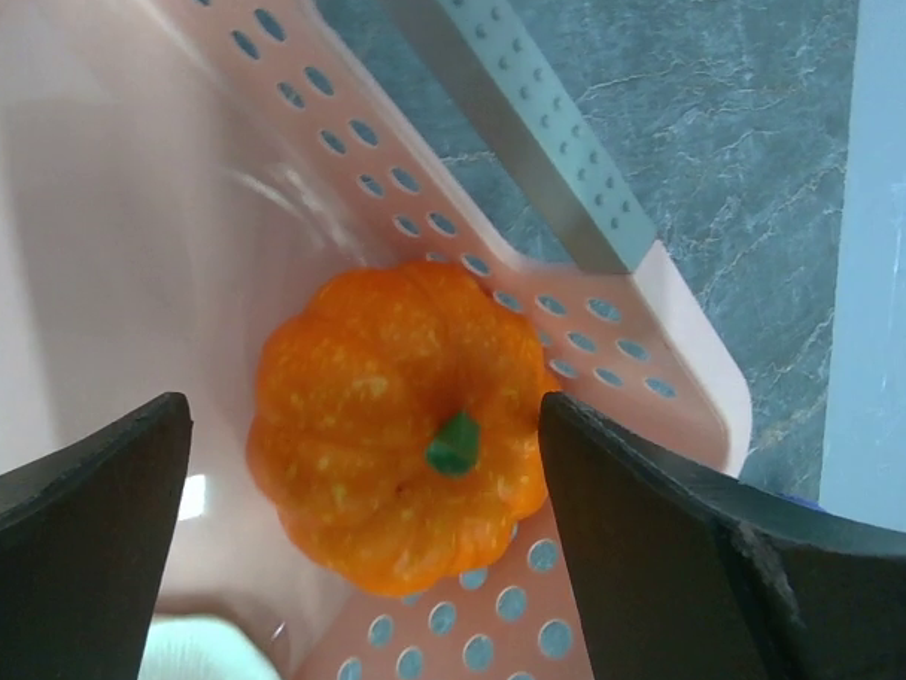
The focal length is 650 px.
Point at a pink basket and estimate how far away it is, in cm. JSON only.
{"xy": [78, 161], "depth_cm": 15.1}
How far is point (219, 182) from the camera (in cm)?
16.6
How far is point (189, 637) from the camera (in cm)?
17.2
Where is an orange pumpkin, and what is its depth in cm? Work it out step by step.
Location: (403, 381)
Edges: (385, 593), (416, 262)
Size in the image = √((416 - 385)² + (593 - 262)²) = 332 px
True size ≈ 7.8 cm
Depth = focal length · true size / size in the image = 650 · 7.8 / 332 = 15.3 cm
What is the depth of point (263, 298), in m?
0.175
